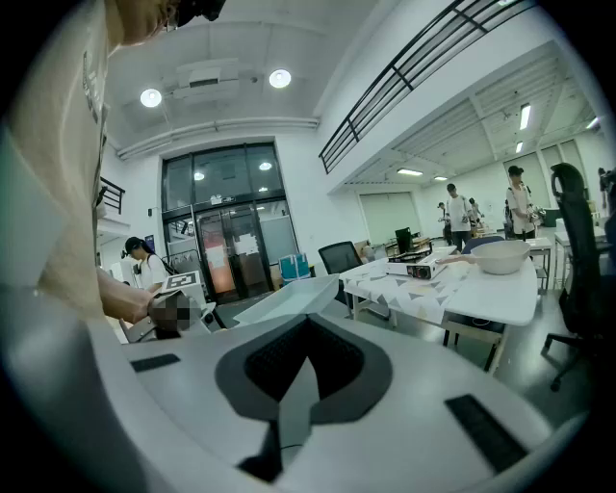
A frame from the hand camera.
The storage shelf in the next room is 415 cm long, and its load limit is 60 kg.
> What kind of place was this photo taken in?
It was taken in a bright indoor workspace with white walls, tables and office chairs.
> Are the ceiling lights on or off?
They are on.
> Assess if the point at 288,298 is at a larger distance from the camera than pixel 265,111. Return a boolean.
false
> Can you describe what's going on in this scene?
A gripper is in the foreground of a large white room, with a table beyond it holding a patterned cloth and a pale bowl. Several people are standing or working in the background, near desks and chairs. There are tall dark-framed glass doors at the back and a railed upper level on the right.
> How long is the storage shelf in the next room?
The storage shelf in the next room is 415 cm long.
> Which is the more distant of the point at 423,272 and pixel 251,284?
pixel 251,284
> Distance of pixel 368,312 from the lens? I need it in centimetres. No need to be exact. Don't use digits.
one hundred ninety-five centimetres
